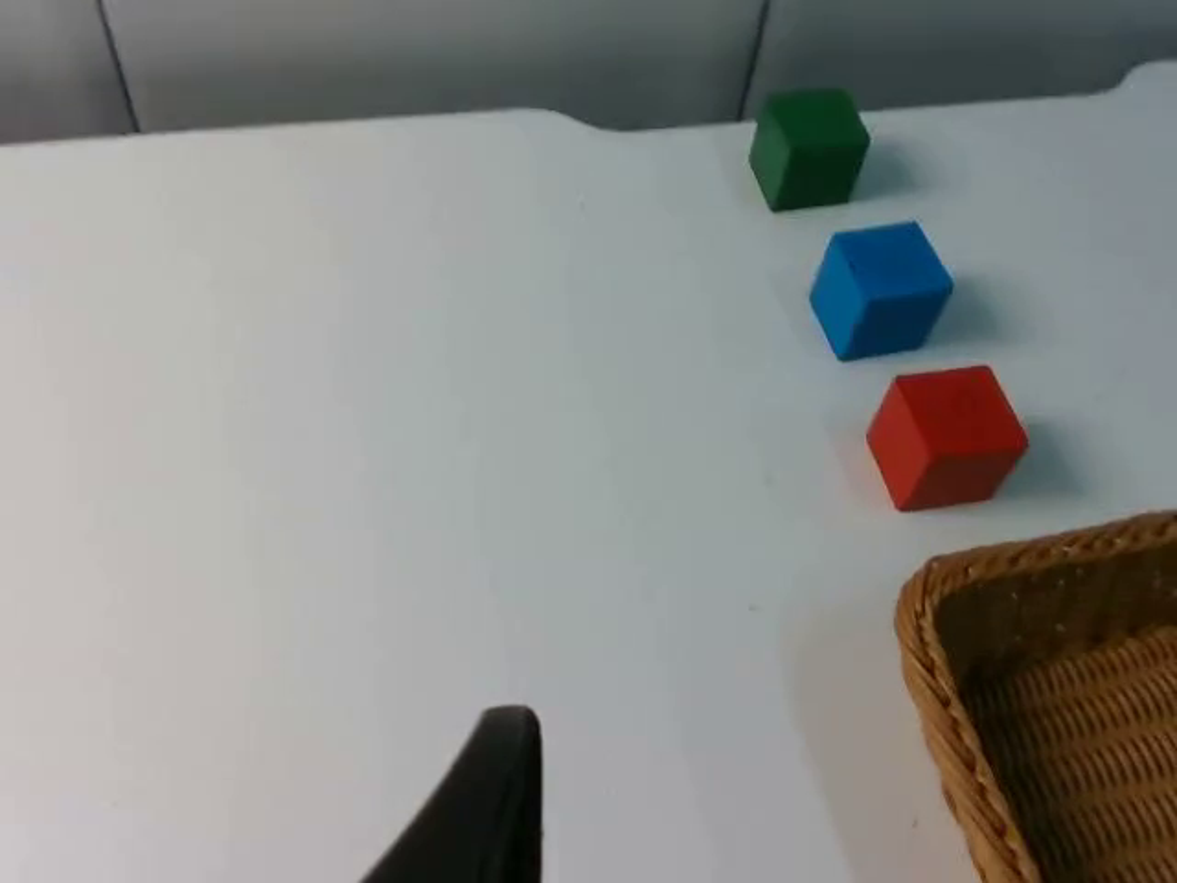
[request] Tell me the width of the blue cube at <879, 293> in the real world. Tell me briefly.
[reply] That'd be about 7.8 cm.
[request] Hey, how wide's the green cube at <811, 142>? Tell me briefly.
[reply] Roughly 7.4 cm.
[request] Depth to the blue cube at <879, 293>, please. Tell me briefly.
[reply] The camera is 57.8 cm from the blue cube at <879, 293>.
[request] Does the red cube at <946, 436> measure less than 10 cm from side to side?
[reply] yes
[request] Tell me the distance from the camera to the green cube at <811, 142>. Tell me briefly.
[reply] Looks like 64.9 cm.
